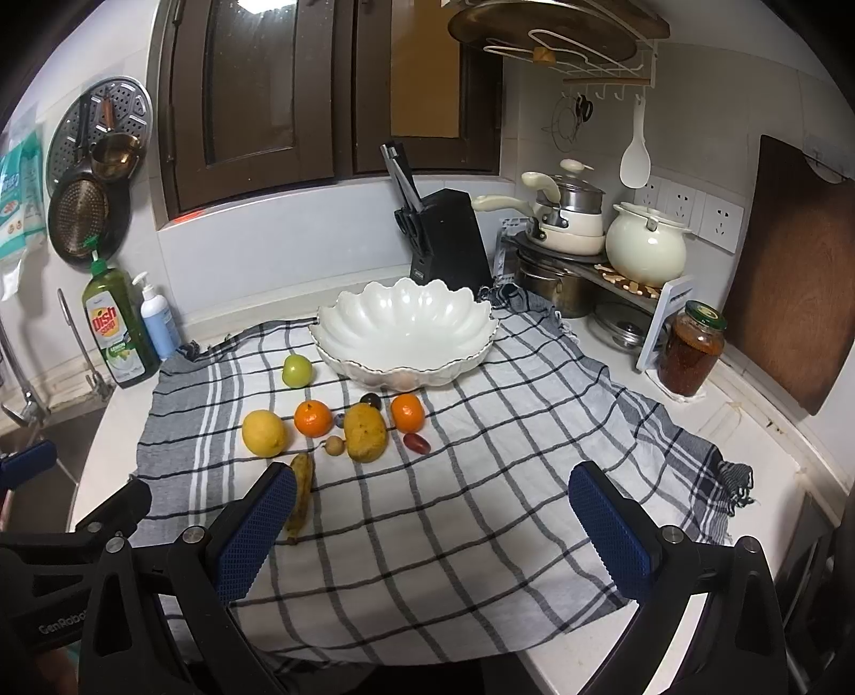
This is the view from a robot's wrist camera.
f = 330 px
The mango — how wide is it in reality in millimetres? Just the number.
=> 47
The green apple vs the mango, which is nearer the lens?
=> mango
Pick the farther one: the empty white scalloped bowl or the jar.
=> empty white scalloped bowl
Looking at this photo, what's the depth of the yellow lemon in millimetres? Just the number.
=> 332
